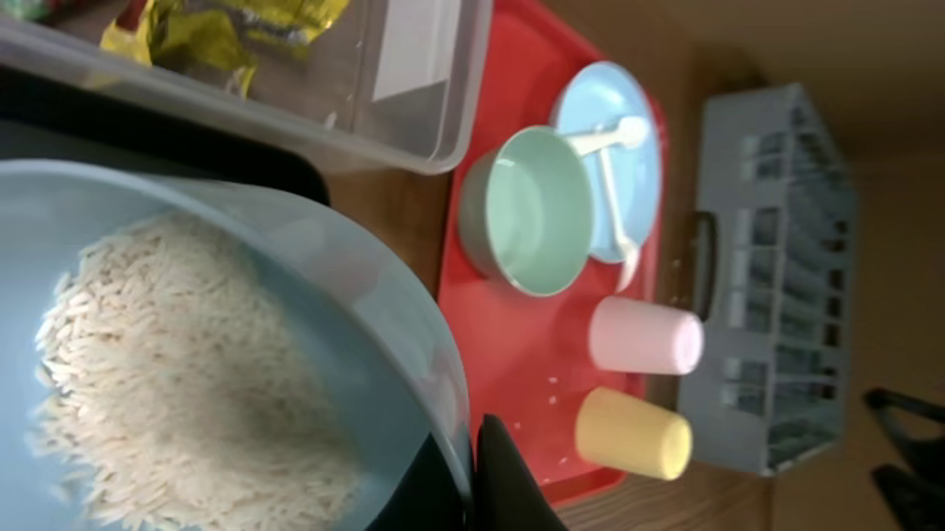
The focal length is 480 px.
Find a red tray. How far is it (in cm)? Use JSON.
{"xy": [520, 334], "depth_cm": 38.9}
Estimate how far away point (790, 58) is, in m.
0.628
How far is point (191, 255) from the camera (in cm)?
10.1
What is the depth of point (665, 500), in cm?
58.8
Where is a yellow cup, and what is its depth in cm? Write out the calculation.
Pixel: (635, 435)
Edge pixels: (578, 418), (690, 455)
Apparent size = sqrt((690 - 578)^2 + (455 - 418)^2) = 118 px
Real size ≈ 9.9 cm
Depth = focal length * real size / apparent size = 480 * 9.9 / 118 = 40.3 cm
